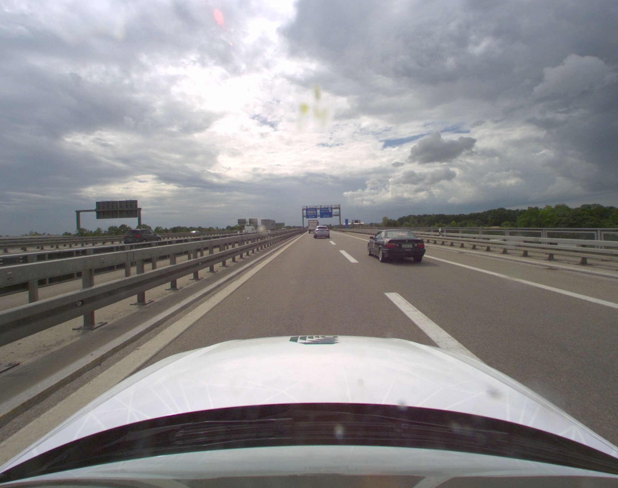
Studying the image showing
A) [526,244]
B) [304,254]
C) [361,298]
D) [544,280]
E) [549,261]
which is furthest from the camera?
[304,254]

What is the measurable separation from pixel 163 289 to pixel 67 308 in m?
3.41

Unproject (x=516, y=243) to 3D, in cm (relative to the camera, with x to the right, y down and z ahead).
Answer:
(884, -2, 1265)

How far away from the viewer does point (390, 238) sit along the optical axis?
37.0ft

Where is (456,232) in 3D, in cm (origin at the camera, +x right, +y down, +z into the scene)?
(1021, -83, 2055)

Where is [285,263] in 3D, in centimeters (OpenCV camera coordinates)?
(-94, 76, 1211)

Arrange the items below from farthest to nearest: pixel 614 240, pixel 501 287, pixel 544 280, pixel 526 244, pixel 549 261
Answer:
pixel 526 244
pixel 549 261
pixel 614 240
pixel 544 280
pixel 501 287

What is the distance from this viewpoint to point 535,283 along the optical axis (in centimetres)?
734

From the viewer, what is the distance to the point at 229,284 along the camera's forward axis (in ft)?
25.8

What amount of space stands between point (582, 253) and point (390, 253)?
5934 millimetres

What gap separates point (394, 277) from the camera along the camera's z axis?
8566 mm

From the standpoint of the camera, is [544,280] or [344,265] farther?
[344,265]

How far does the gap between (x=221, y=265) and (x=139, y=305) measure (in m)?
5.39

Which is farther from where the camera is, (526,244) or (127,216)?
(127,216)

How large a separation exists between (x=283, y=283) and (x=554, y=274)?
25.4 ft

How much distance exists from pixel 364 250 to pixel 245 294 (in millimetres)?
12050

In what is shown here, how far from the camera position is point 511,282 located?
24.8 feet

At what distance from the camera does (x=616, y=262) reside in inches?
380

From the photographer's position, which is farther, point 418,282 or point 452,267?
point 452,267

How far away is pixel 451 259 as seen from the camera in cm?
1239

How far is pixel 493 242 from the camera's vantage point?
14.3 m

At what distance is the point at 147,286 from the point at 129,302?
827 millimetres

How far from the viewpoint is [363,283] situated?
24.9 ft
